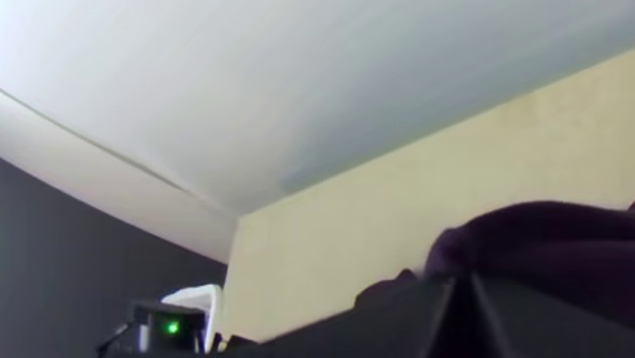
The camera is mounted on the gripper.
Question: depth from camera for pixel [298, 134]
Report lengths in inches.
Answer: 35 in

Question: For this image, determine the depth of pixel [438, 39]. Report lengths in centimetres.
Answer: 60 cm

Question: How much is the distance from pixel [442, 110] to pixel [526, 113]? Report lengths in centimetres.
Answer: 28 cm

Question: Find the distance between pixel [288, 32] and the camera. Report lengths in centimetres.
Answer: 66 cm

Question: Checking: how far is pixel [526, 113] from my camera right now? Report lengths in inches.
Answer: 18 in

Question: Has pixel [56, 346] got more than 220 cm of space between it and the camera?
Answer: No

